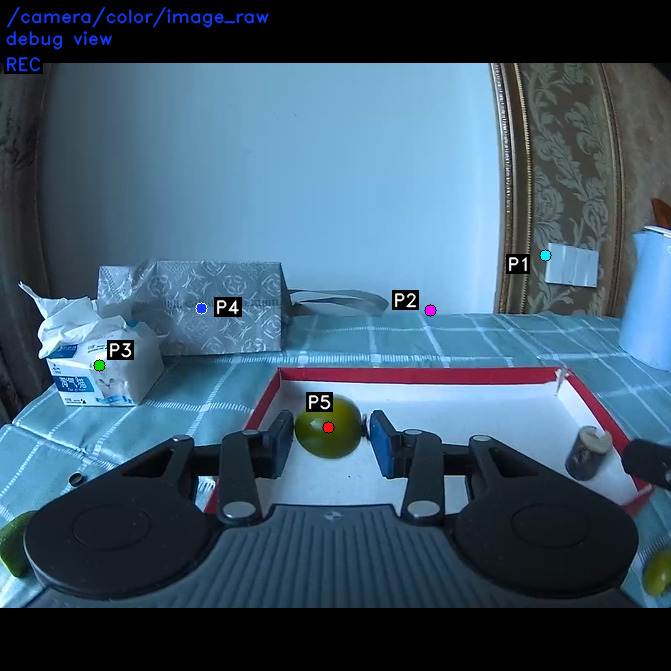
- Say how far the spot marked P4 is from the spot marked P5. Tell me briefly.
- Straight line: 32.5cm.
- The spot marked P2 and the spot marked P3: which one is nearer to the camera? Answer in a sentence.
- Pretty sure it's the spot marked P3.
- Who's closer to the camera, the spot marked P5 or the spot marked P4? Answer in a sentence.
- The spot marked P5 is the nearer one.
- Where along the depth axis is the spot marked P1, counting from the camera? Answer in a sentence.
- The camera is 54.9cm from the spot marked P1.
